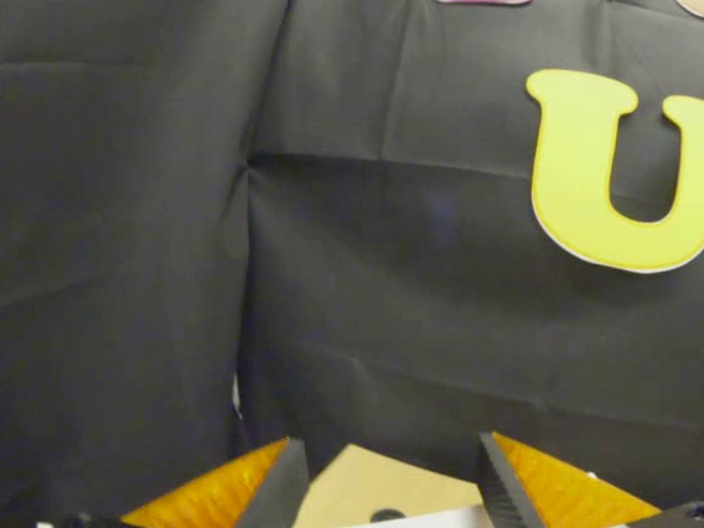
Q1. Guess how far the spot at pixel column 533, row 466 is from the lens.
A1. 11.3 cm

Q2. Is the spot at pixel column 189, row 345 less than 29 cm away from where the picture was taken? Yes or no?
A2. no

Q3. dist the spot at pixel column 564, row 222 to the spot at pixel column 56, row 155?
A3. 78.5 cm

